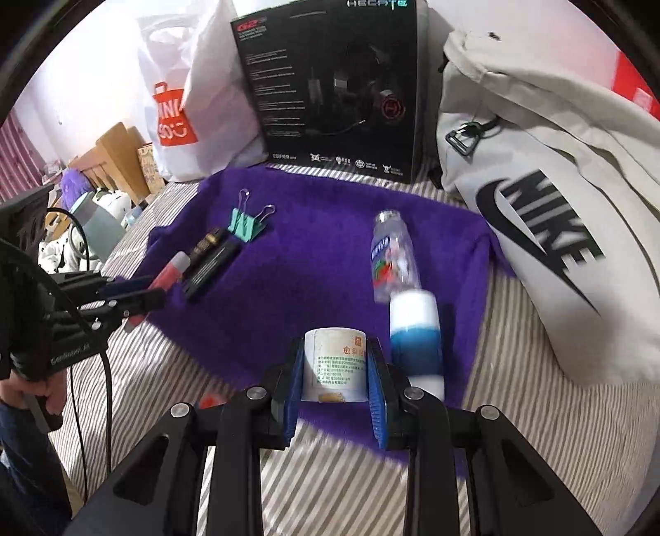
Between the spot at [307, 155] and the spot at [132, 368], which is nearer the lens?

spot at [132, 368]

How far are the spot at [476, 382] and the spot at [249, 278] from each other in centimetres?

22.3

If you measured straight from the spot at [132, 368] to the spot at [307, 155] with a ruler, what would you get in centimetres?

34.6

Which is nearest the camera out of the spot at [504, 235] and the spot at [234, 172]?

spot at [504, 235]

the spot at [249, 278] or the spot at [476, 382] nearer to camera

spot at [476, 382]

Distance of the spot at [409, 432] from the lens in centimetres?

6.2

